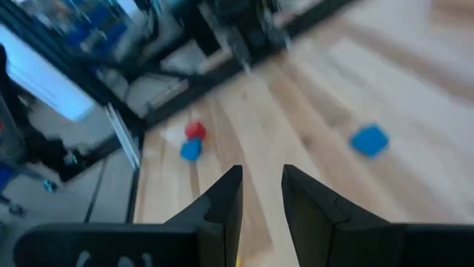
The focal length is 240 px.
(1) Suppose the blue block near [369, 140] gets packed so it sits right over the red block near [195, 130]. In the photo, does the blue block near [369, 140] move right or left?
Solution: left
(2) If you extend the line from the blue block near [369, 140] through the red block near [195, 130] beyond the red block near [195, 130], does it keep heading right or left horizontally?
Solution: left
